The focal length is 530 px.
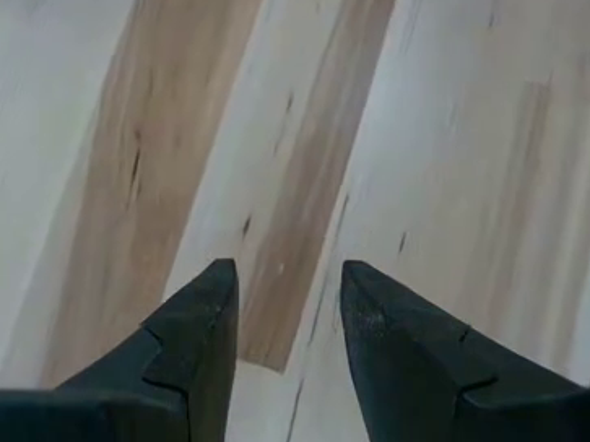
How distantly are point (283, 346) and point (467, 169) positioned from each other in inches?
3.21

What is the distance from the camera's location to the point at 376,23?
7.03 inches

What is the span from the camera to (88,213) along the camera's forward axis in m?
0.171

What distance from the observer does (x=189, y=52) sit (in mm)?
177

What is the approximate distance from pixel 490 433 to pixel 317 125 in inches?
5.09

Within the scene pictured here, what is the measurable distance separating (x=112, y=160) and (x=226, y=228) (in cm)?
4.5

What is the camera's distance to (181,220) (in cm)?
17.1

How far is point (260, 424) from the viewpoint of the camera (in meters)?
0.165

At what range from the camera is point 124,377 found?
6.0 cm

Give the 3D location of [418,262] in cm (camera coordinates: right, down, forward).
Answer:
(3.8, 1.3, 17.1)

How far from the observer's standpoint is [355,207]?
0.172 meters

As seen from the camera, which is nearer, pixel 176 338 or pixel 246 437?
pixel 176 338

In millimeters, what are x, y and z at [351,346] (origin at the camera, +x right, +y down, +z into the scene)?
(10, 23, 99)

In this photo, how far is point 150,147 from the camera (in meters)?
0.173

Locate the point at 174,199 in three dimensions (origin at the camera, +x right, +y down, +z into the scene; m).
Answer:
(-0.040, -0.007, 0.172)

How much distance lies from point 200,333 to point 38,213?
0.410ft

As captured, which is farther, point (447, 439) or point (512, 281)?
point (512, 281)

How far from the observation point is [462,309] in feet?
0.557

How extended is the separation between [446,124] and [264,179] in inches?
2.44

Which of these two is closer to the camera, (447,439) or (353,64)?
(447,439)

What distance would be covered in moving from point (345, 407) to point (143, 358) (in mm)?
115
